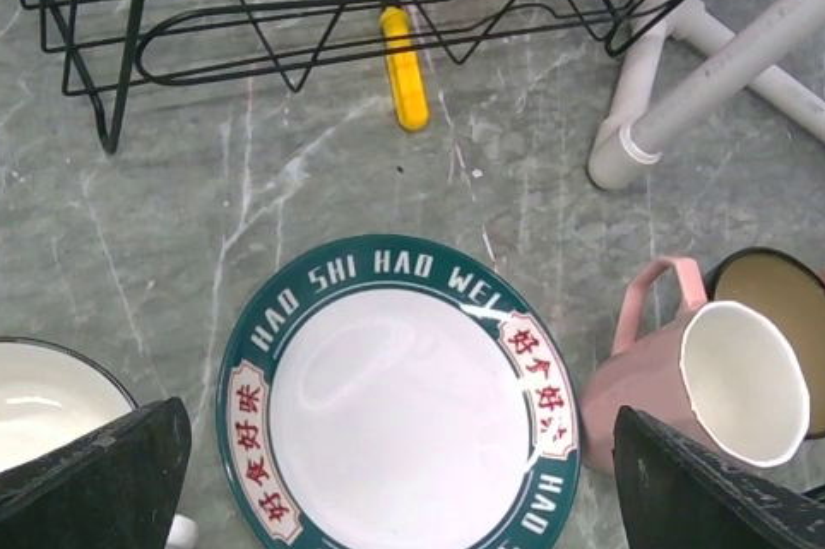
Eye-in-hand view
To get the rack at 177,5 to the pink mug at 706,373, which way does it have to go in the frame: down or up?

down

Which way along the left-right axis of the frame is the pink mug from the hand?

right

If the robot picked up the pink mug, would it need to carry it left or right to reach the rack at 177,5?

left

